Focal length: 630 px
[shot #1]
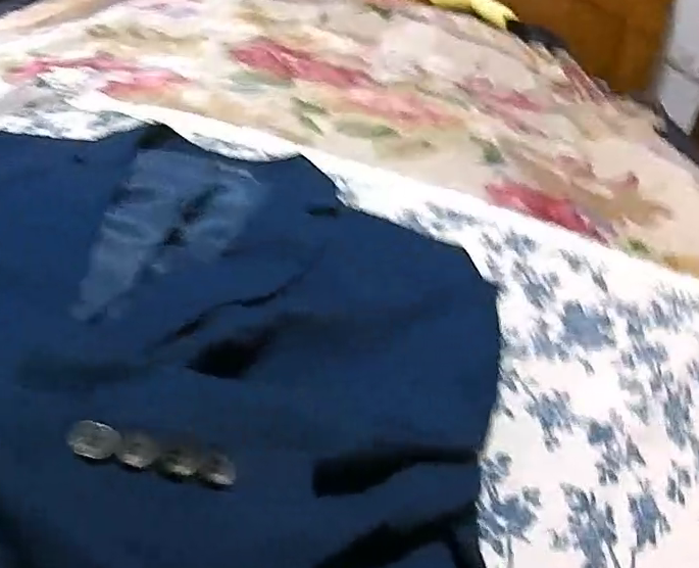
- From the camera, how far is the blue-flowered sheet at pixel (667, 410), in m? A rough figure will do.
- 0.46 meters.
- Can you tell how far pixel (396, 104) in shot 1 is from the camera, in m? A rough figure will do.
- 0.94 meters.
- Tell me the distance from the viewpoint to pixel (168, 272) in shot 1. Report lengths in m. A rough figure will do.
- 0.42 meters.
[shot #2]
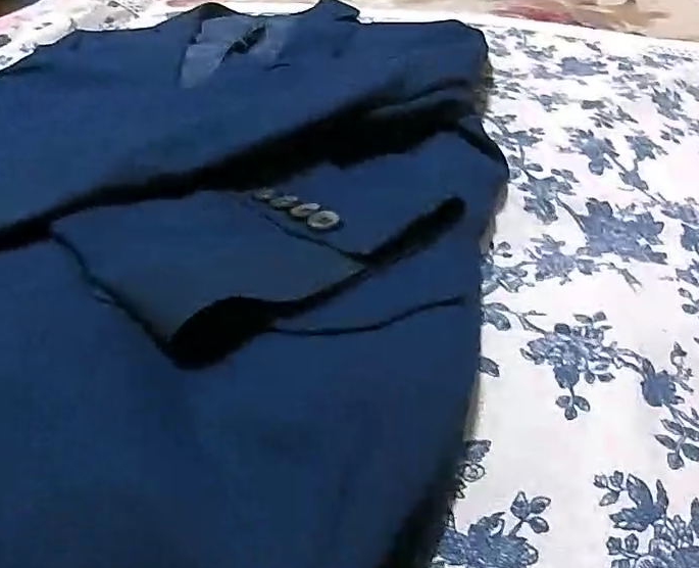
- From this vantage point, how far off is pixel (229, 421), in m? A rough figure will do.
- 0.16 meters.
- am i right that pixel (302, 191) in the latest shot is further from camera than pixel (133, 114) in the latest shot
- No.
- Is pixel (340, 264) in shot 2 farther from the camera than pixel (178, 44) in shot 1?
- No.
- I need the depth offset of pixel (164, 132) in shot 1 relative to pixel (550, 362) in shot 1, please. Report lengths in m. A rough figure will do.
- 0.13 meters.
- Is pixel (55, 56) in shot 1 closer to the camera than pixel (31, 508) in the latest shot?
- No.
